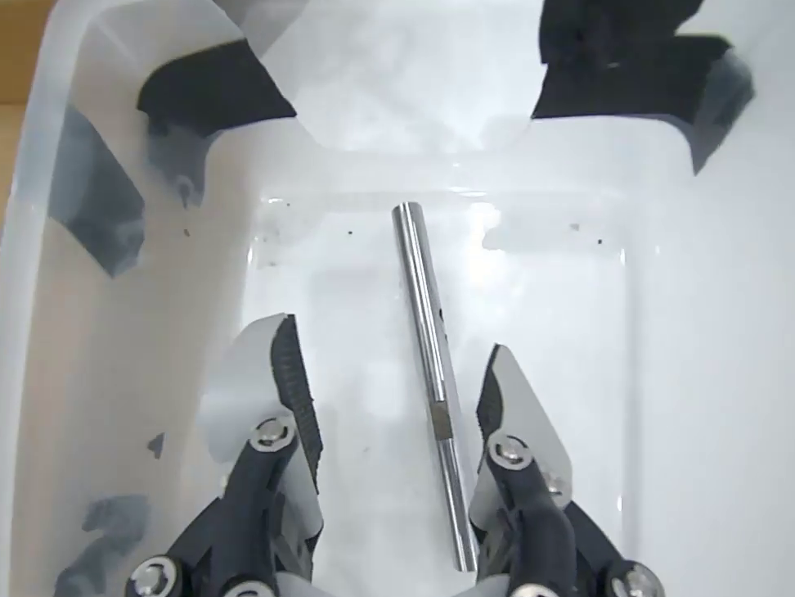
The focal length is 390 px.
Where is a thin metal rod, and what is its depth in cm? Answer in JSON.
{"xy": [442, 402], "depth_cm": 16.6}
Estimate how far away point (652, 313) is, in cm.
16.0
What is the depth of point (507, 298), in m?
0.169
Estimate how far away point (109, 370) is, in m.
0.117
